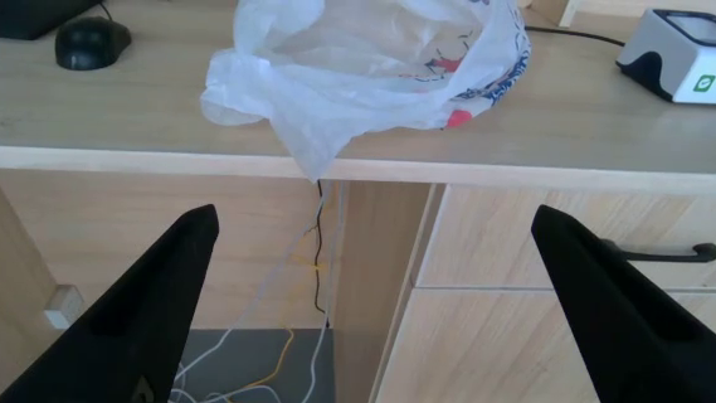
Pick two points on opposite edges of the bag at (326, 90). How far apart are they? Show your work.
Real size: about 22.1 cm
Opposite edges: (205, 90), (507, 90)
Apparent size = 507 - 205 = 302 px
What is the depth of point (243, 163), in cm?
28.0
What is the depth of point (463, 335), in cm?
44.0
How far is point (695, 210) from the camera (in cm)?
33.0
